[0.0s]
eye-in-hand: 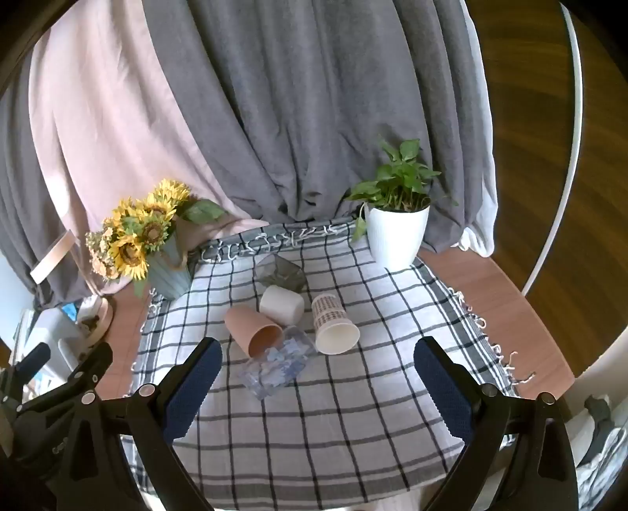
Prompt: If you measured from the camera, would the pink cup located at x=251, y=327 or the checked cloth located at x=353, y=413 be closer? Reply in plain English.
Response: The nearer one is the checked cloth.

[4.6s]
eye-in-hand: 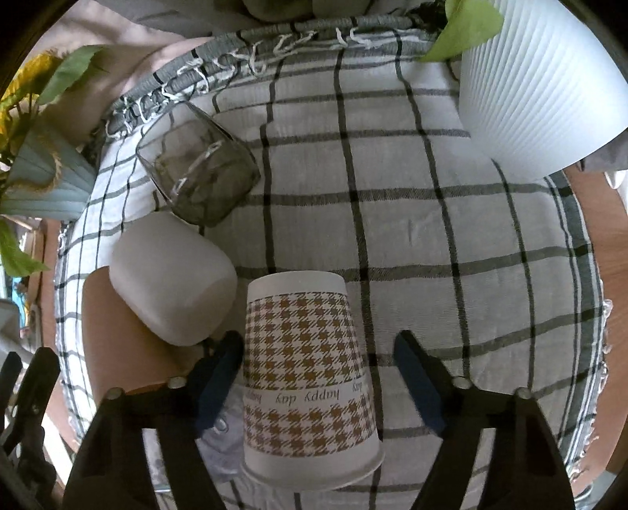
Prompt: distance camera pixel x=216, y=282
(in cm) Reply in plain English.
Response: Its depth is about 11.9cm.

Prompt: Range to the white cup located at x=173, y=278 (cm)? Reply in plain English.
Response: Close to 10.4cm.

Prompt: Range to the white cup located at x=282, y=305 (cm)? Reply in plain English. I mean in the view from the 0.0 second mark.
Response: Close to 42.2cm.

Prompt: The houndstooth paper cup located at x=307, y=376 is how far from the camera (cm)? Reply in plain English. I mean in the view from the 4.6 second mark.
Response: Close to 8.5cm.

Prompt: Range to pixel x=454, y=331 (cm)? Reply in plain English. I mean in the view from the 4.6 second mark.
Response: Close to 13.0cm.

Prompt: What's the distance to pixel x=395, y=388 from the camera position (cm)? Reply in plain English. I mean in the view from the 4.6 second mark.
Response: The camera is 13.0cm from pixel x=395, y=388.

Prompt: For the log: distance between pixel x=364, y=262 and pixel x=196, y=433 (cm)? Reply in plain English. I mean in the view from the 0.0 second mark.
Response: Roughly 50.2cm.

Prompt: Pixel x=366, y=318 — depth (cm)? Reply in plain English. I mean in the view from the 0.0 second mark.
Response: That's 44.7cm.

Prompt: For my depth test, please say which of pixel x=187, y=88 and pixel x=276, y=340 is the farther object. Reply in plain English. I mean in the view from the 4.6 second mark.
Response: Pixel x=187, y=88, by depth.

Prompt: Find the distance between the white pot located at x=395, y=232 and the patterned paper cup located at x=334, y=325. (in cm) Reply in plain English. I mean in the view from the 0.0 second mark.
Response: About 22.2cm, straight-line.

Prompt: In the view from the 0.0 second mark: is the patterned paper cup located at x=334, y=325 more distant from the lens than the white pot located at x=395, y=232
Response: no

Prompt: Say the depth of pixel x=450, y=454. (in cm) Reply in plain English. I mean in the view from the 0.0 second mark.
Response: 23.0cm or so.

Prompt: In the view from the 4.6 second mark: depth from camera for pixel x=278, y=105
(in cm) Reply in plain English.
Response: It's 17.9cm away.

